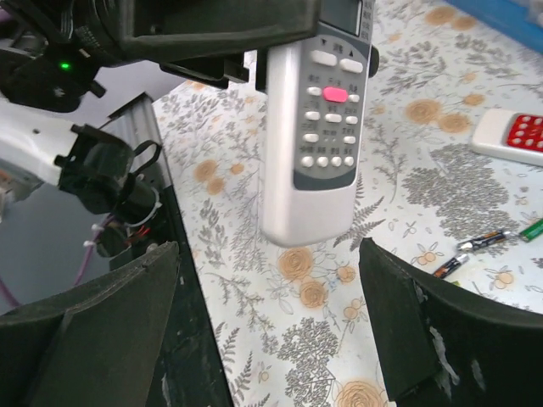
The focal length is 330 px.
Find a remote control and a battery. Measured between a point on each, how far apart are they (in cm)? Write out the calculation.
Remote control: at (317, 74), depth ~ 13.3 cm
Battery: at (496, 236), depth ~ 29.1 cm
Gap across the image ~ 19.7 cm
Depth gap = 29.1 - 13.3 = 15.8 cm
Total distance = sqrt(gap across the image**2 + depth gap**2) = sqrt(19.7**2 + 15.8**2) = 25.3 cm
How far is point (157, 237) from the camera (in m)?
0.461
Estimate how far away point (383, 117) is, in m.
0.417
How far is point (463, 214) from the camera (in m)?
0.320
